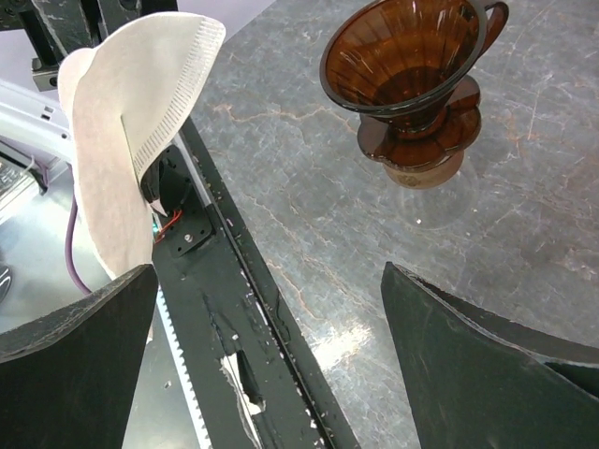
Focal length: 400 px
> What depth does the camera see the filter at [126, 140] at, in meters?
0.141m
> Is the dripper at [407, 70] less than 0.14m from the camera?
nope
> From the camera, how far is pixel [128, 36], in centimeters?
11.0cm
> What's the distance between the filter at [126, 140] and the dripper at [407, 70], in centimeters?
24.2cm
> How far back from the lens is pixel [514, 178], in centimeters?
41.3cm
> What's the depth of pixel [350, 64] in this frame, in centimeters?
29.9cm
